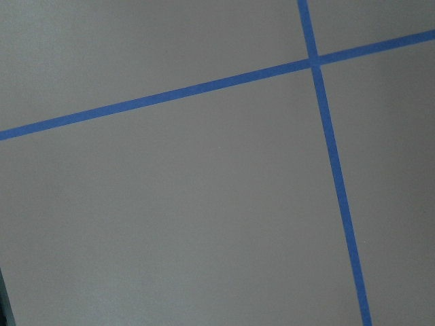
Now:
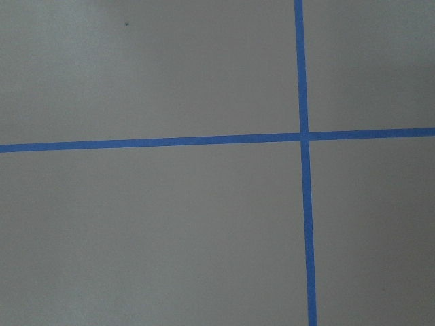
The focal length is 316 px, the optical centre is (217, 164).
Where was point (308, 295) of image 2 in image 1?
[346, 235]
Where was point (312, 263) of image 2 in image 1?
[345, 200]
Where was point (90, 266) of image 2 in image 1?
[106, 250]
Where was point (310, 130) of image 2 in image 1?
[319, 53]
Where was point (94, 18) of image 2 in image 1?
out of view
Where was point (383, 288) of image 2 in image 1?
[425, 212]
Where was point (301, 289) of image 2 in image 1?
[337, 230]
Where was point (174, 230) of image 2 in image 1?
[188, 194]
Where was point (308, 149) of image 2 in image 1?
[322, 76]
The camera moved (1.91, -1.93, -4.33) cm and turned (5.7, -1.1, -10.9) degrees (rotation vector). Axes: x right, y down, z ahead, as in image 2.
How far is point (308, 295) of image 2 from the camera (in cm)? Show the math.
Match in image 1: (346, 235)
Lens distortion: small
With the camera's turn undone = (346, 235) rotated by (-5.7, 1.1, 10.9) degrees = (338, 294)
Disparity in x = 338 − 308 = 30 px
Pixels from centre = 338 − 217 = 121 px
Depth = (focal length × move right − pixels from centre × move ahead) / disparity = (316 × 1.91 − 121 × (-4.33)) / 30 = (603.56 − (-523.93)) / 30 = 1127.49 / 30 = 37.6 cm
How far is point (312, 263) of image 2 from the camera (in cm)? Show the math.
Match in image 1: (345, 200)
Lens distortion: small
With the camera's turn undone = (345, 200) rotated by (-5.7, 1.1, 10.9) degrees = (342, 258)
Disparity in x = 342 − 312 = 30 px
Pixels from centre = 342 − 217 = 125 px
Depth = (focal length × move right − pixels from centre × move ahead) / disparity = (316 × 1.91 − 125 × (-4.33)) / 30 = (603.56 − (-541.25)) / 30 = 1144.81 / 30 = 38.2 cm
